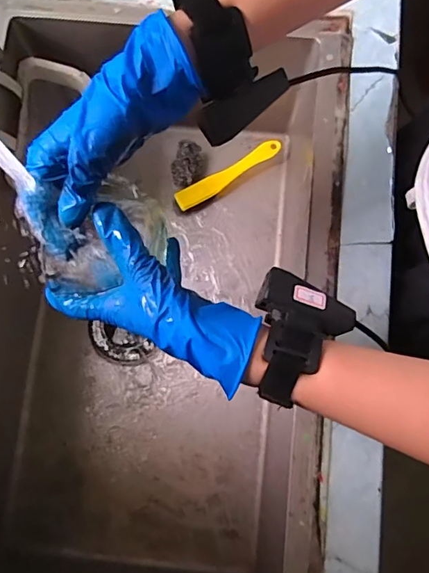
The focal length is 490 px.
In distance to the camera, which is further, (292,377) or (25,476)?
(25,476)

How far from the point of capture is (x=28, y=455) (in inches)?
25.56

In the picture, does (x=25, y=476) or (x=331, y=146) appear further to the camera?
(x=25, y=476)

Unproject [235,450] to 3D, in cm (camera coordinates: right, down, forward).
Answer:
(2.9, 22.1, 65.1)

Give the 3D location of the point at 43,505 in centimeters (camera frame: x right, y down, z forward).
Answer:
(-22.3, 28.7, 63.5)

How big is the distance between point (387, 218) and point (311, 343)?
24.9 centimetres

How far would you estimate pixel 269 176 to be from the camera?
0.728m

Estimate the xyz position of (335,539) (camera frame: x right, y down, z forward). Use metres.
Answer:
(0.113, 0.235, 0.444)

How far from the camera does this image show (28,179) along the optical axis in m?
0.336

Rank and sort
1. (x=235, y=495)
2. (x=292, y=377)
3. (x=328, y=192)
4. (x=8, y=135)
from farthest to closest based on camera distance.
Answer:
(x=235, y=495), (x=8, y=135), (x=328, y=192), (x=292, y=377)

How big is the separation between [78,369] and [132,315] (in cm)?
37.4

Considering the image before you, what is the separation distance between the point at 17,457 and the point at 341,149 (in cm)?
55.8

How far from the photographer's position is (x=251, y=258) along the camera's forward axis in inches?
27.84

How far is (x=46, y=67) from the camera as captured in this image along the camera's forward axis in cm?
60.3

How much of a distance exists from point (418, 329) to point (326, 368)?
0.751ft

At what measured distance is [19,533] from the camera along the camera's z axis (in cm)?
61.6

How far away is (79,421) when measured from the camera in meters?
0.666

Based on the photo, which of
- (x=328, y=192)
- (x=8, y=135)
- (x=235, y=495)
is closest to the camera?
(x=328, y=192)

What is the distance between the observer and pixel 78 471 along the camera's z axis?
2.139 feet

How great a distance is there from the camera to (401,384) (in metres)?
0.293

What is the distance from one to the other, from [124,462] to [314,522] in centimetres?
30.2

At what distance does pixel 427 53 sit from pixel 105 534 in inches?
48.99

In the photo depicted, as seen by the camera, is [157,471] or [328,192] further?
[157,471]
